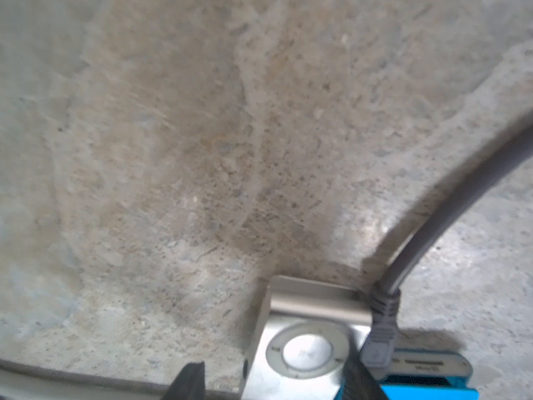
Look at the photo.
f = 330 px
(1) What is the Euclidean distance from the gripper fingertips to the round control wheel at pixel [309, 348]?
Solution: The gap is 0.013 m.
